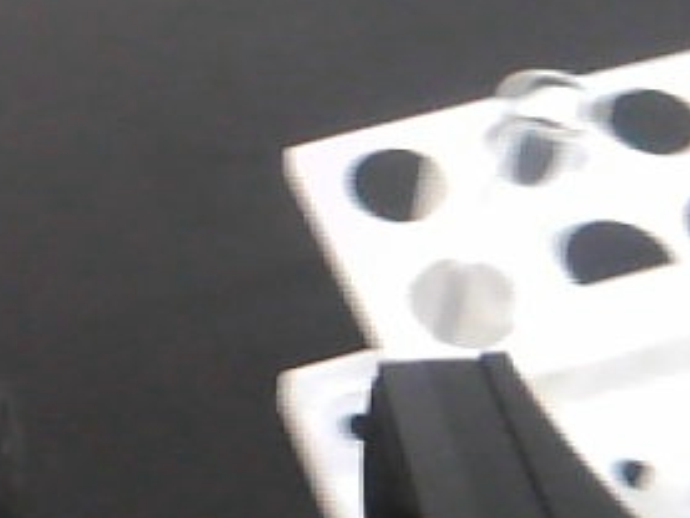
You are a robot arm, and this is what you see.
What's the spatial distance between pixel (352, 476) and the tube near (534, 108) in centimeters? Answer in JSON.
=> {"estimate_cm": 10.5}
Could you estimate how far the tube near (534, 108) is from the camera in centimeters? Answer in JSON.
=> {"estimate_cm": 28.2}
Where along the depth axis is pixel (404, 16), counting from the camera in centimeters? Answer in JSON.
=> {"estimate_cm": 45.6}
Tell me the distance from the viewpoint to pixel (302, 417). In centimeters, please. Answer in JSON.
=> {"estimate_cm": 33.0}
